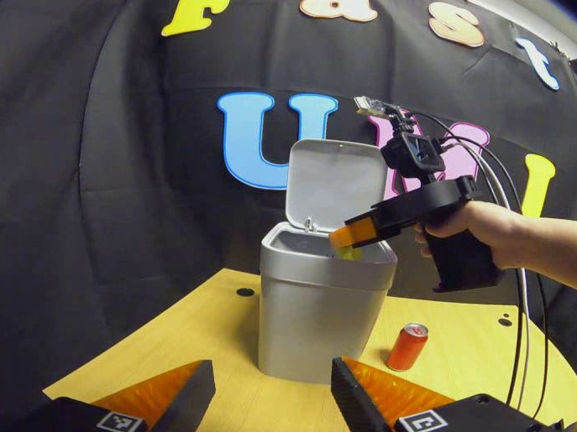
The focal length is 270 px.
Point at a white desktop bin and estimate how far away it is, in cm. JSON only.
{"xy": [324, 288], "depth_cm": 37.1}
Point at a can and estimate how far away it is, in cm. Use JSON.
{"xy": [410, 343], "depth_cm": 44.5}
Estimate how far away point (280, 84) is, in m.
0.630
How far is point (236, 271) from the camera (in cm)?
91.9
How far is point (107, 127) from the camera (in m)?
0.621
